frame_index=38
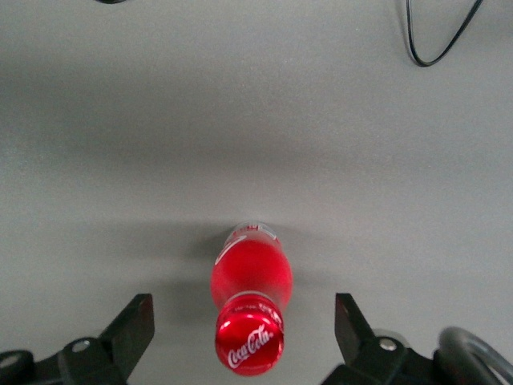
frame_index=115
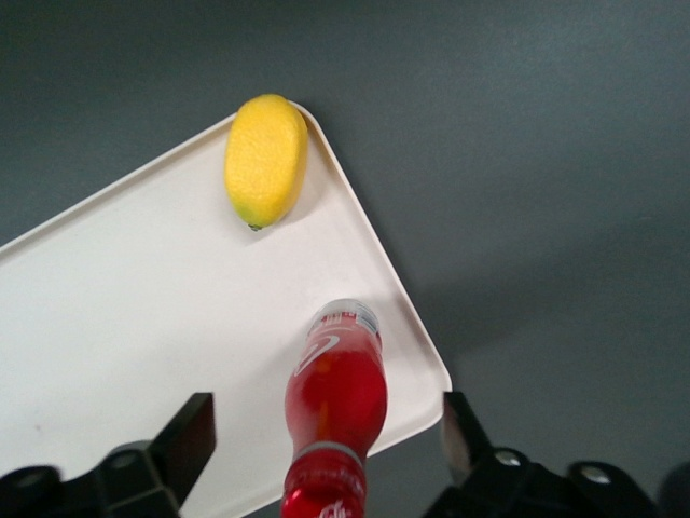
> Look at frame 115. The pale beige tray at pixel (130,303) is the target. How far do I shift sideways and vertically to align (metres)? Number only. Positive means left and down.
[+0.15, +0.00]
